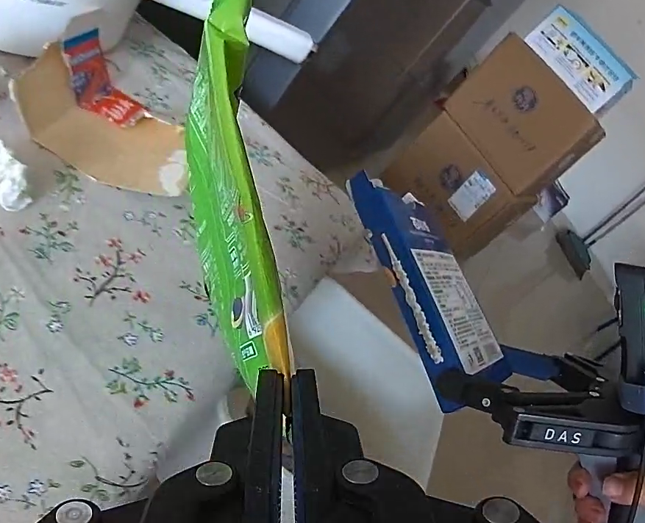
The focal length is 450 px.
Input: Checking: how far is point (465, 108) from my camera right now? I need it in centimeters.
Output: Maybe 118.1 centimeters.
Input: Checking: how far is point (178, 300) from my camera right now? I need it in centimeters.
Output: Maybe 31.2 centimeters.
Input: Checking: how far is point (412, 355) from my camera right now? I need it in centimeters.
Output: Maybe 52.1 centimeters.
